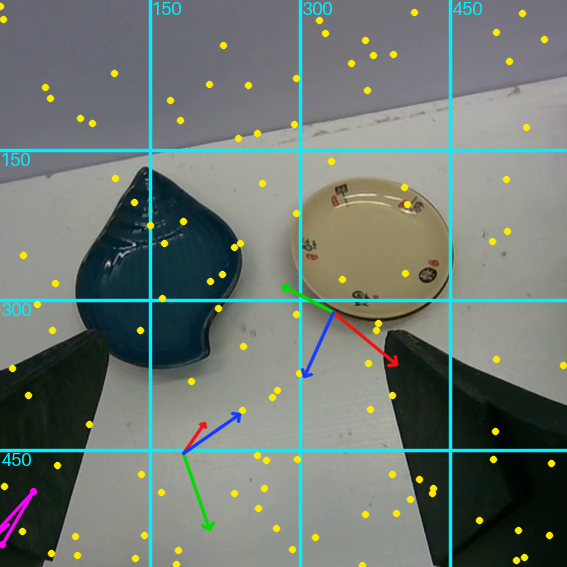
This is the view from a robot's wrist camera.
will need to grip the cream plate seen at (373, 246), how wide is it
15.3 cm.
